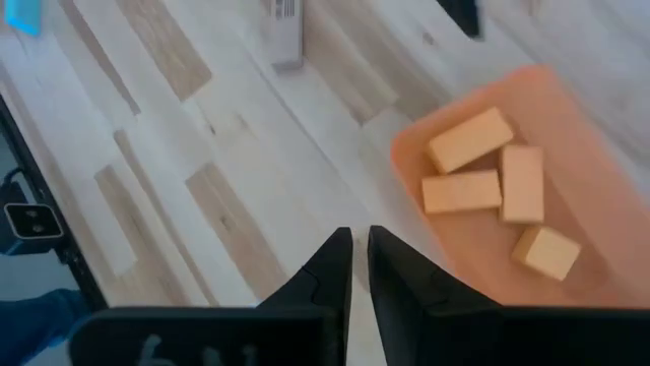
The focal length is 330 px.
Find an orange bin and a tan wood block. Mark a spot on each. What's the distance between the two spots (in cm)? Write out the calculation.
Orange bin: at (594, 206), depth ≈ 26.8 cm
Tan wood block: at (522, 158), depth ≈ 27.0 cm
Offset in the image plane ≈ 7.1 cm
Depth offset = 27.0 - 26.8 = 0.2 cm
Total distance = √(offset in the image plane² + depth offset²) = √(7.1² + 0.2²) = 7.1 cm
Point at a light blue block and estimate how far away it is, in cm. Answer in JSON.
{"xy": [25, 18], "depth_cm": 39.6}
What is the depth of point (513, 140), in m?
0.286
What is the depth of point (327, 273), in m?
0.071
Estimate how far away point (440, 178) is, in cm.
27.8
